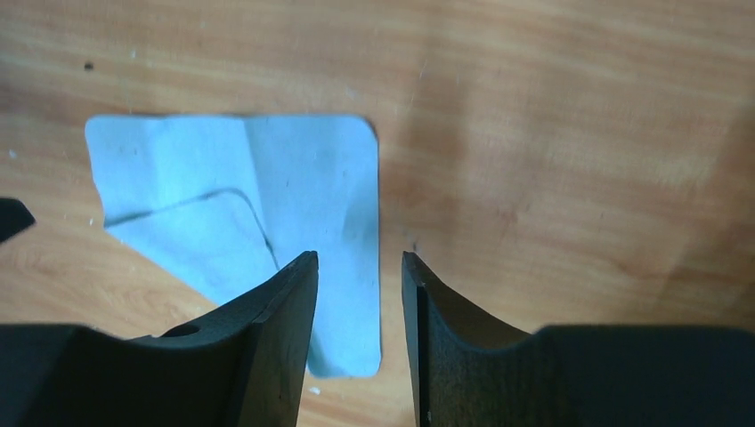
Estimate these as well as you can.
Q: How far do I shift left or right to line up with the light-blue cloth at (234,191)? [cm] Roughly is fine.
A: About 6 cm to the left, I think.
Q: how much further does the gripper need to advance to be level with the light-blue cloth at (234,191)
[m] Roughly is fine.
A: 0.04 m or so.
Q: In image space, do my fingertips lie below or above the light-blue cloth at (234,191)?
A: The fingertips appear below the light-blue cloth at (234,191) in the camera image.
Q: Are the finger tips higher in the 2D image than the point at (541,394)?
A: Yes.
